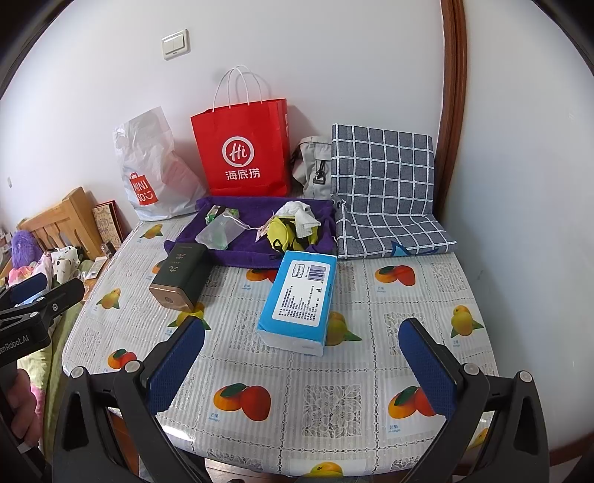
Input: Depth estimate for pixel (x=332, y=97), please. Reply in plain English.
Output: The camera is separated from pixel (x=332, y=97) by 527 mm.
Input: From this vantage point, how far off is pixel (x=256, y=234)? Reply in plain English.
Output: The distance between the lens and pixel (x=256, y=234) is 514 mm.
Input: Distance from camera: which is greater, pixel (x=232, y=92) or pixel (x=235, y=301)? Reply in plain English.
Output: Of pixel (x=232, y=92) and pixel (x=235, y=301), the camera is farther from pixel (x=232, y=92).
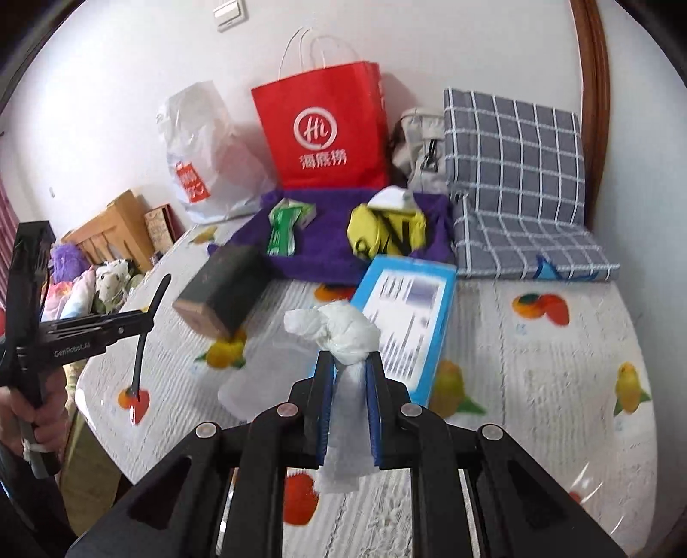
Input: Depth estimate for pixel (x=201, y=274), please. Reply in plain English.
Output: The camera is separated from pixel (x=201, y=274) by 313 mm.
Input: From this vantage point, how far off is pixel (x=229, y=332)? Reply in plain English.
Output: The distance between the lens and pixel (x=229, y=332) is 298 mm.
Input: Distance from camera: which is greater, pixel (x=402, y=301) or pixel (x=141, y=247)? Reply in plain English.
Output: Of pixel (x=402, y=301) and pixel (x=141, y=247), the camera is farther from pixel (x=141, y=247).
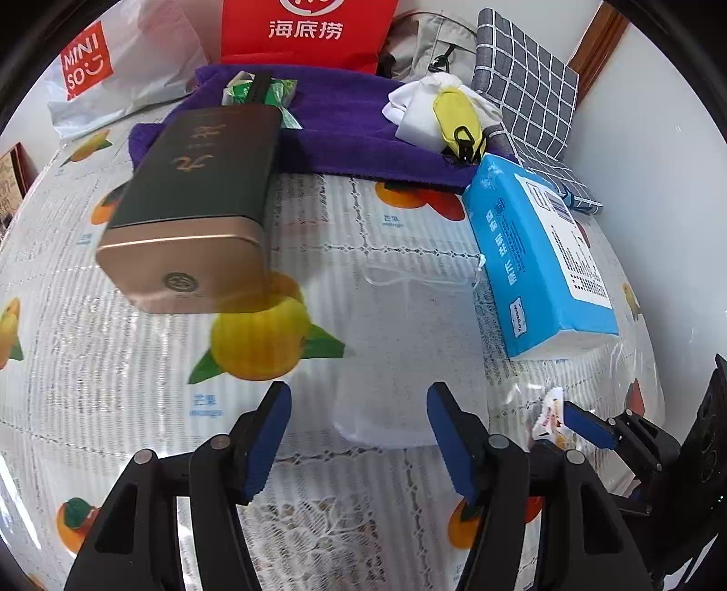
Input: Depth estimate for pixel (x=323, y=541), please. Reply in plain English.
Output: The camera is separated from pixel (x=323, y=541) by 102 mm.
Input: From this vantage point, how far off is pixel (x=317, y=98)? Reply in plain English.
Output: The distance between the lens and pixel (x=317, y=98) is 255 mm.
